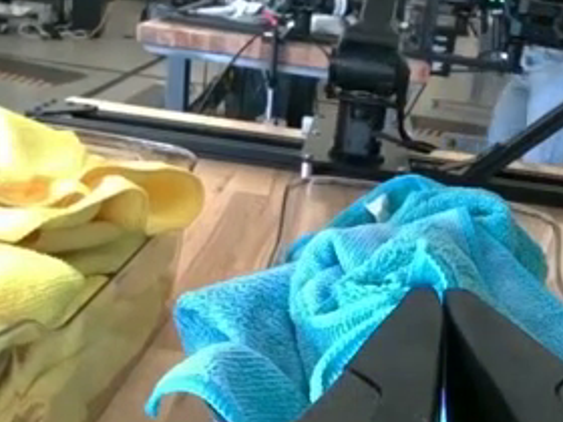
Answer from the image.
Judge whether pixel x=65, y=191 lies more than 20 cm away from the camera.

yes

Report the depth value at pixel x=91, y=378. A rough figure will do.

Looks like 34 cm.

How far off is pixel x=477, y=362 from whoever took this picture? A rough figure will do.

Pixel x=477, y=362 sits about 8 cm away.

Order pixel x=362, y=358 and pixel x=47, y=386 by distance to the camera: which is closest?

It looks like pixel x=362, y=358 is nearer.

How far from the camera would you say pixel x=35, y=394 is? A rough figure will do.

The camera is 29 cm from pixel x=35, y=394.

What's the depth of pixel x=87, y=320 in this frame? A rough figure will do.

Depth: 31 cm.

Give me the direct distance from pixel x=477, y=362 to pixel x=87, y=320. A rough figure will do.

The distance is about 26 cm.

